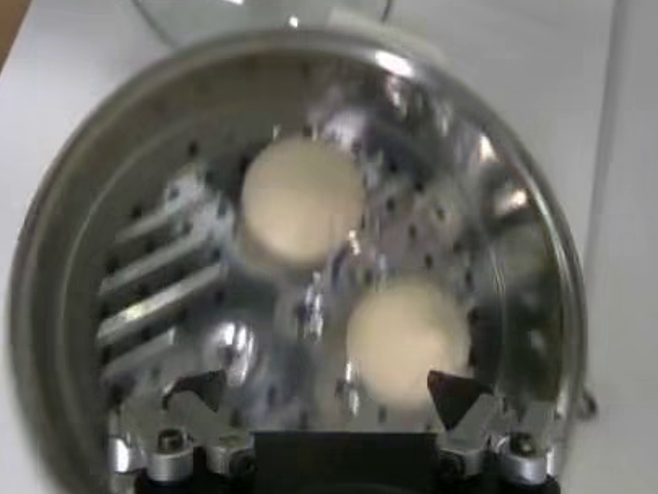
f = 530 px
Question: Where along the depth axis is point (x=173, y=200), counting from the camera (inches)? Leave out the unit.
Answer: 13

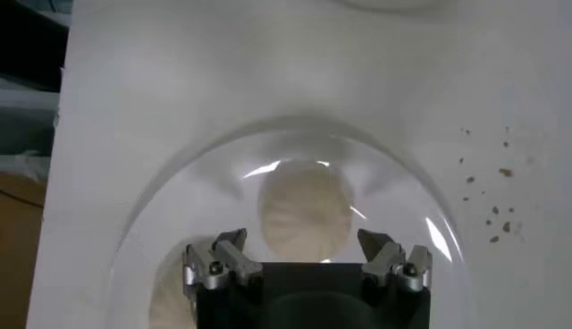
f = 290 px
Question: Where along the depth axis is point (x=304, y=132), counting from the camera (inches)? Leave out the unit.
Answer: 10

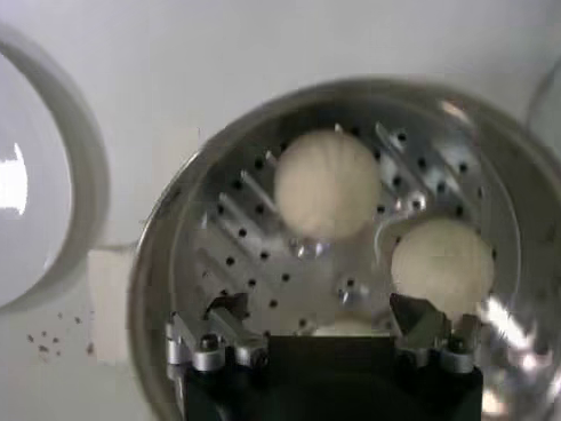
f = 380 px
Question: Where along the depth axis is point (x=128, y=192), counting from the camera (inches)? Leave out the unit.
Answer: 17

